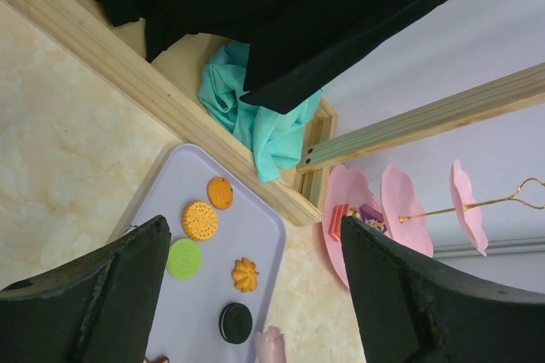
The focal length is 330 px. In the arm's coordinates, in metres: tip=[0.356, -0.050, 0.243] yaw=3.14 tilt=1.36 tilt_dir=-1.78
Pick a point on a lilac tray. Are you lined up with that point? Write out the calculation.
Lilac tray: pixel (185, 339)
Going straight down, the gripper lands at: (81, 272)
Gap right in the picture: about 0.120 m
Gap up in the picture: about -0.060 m
Picture right, in the arm's axes = (cos(yaw), sin(yaw)) = (cos(3.14), sin(3.14)) = (-1.000, 0.002)
Picture up, in the arm's axes = (-sin(yaw), cos(yaw)) = (-0.002, -1.000)
Move = gap right * picture right + gap up * picture up = 0.120 * (-1.000, 0.002) + (-0.060) * (-0.002, -1.000) = (-0.120, 0.060) m
Target = tip + move = (0.356, -0.050) + (-0.120, 0.060) = (0.236, 0.010) m
Length of the move = sqrt((-0.120)^2 + 0.060^2) = 0.134 m
Lined up (within 0.02 m)? 0.134 >= 0.02, so no
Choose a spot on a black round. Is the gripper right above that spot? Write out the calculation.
Black round: pixel (236, 321)
Going straight down, the gripper lands at: (81, 272)
Gap right in the picture: about 0.183 m
Gap up in the picture: about -0.041 m
Picture right, in the arm's axes = (cos(yaw), sin(yaw)) = (cos(3.14), sin(3.14)) = (-1.000, 0.002)
Picture up, in the arm's axes = (-sin(yaw), cos(yaw)) = (-0.002, -1.000)
Move = gap right * picture right + gap up * picture up = 0.183 * (-1.000, 0.002) + (-0.041) * (-0.002, -1.000) = (-0.183, 0.041) m
Target = tip + move = (0.356, -0.050) + (-0.183, 0.041) = (0.173, -0.009) m
Length of the move = sqrt((-0.183)^2 + 0.041^2) = 0.188 m
Lined up (within 0.02 m)? 0.188 >= 0.02, so no
